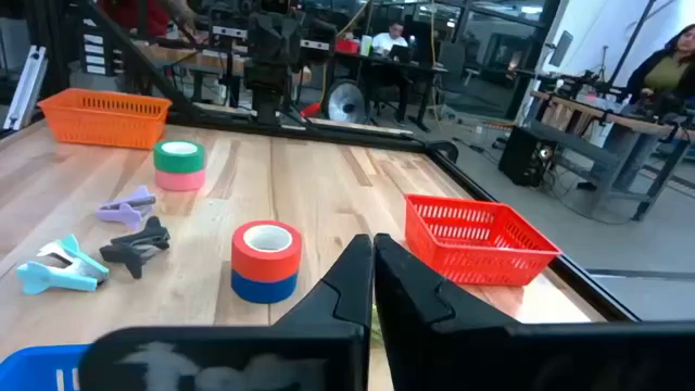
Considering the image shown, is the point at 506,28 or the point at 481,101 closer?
the point at 506,28

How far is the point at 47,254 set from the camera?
29.7 cm

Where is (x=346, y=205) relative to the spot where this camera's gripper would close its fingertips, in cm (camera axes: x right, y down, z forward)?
(-0.8, -0.3, 40.2)

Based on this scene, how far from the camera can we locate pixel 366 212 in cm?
50.5

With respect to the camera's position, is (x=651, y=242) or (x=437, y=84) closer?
(x=651, y=242)

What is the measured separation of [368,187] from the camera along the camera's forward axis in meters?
0.58

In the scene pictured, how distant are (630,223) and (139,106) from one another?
3.80m

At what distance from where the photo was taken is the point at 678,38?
2.62 metres

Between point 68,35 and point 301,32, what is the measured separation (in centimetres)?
41.4

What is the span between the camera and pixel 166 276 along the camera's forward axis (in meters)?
0.32

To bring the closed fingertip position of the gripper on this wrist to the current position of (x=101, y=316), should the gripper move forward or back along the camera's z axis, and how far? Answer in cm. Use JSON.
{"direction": "forward", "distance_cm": 15.8}

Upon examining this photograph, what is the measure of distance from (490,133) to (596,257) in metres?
2.80

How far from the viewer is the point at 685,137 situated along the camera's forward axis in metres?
2.77

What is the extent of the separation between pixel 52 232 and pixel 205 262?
5.92 inches

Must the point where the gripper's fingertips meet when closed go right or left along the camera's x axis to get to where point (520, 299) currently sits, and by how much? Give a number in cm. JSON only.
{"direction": "right", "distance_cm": 18.3}

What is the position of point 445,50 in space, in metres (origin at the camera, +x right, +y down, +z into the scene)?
(1.266, -1.815, 4.438)

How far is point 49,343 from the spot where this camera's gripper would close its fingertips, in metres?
0.27

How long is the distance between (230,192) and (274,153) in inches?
6.92

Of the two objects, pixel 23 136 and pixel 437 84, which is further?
pixel 437 84

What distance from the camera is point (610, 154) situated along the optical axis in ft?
9.42

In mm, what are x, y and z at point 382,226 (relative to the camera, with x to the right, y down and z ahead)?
(50, 42, 475)

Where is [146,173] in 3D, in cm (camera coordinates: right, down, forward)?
(-27.4, -3.0, 48.4)

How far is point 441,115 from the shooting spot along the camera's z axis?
4.93 m

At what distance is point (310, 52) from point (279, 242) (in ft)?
1.21

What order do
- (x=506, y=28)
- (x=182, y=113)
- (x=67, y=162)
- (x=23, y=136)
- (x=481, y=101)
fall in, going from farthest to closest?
(x=481, y=101) → (x=506, y=28) → (x=182, y=113) → (x=23, y=136) → (x=67, y=162)

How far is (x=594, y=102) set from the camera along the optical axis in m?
3.23

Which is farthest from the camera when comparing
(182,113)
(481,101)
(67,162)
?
(481,101)
